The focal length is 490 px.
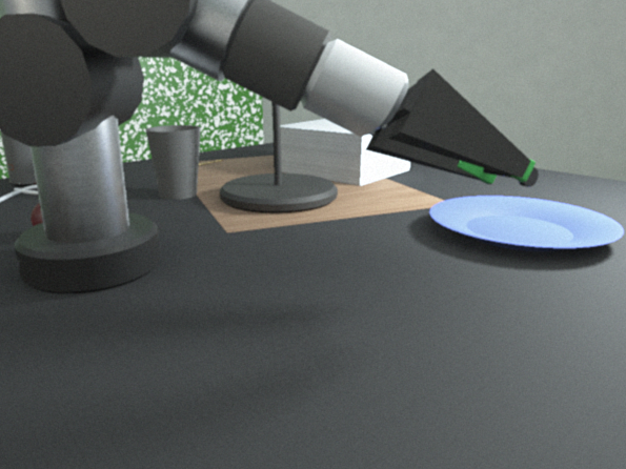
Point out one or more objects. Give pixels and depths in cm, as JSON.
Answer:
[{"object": "box", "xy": [334, 154], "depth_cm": 72.5}, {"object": "cup", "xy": [175, 159], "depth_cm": 61.4}, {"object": "plate", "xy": [526, 223], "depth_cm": 54.0}]

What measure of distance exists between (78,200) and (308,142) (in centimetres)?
43.6

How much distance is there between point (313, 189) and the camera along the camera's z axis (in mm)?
616

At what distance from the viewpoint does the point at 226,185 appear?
636mm

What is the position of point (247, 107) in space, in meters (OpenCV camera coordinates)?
(-0.178, -0.344, 1.321)

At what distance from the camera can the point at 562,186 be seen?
2.341 feet

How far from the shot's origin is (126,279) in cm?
38.2

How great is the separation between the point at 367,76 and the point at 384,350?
172mm

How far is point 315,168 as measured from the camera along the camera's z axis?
2.474 ft

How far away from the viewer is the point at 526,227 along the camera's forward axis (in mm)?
527

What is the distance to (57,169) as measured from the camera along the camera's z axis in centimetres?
35.6

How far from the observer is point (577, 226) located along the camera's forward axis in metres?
0.520

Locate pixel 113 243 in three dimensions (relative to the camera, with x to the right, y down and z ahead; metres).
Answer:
(-0.159, 0.007, 0.377)

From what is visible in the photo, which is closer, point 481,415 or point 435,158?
point 481,415

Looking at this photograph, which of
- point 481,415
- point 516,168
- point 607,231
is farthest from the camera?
point 607,231

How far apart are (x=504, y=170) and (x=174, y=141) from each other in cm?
40.5

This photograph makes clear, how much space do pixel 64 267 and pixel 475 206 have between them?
0.432 m

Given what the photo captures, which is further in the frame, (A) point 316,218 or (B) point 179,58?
(A) point 316,218
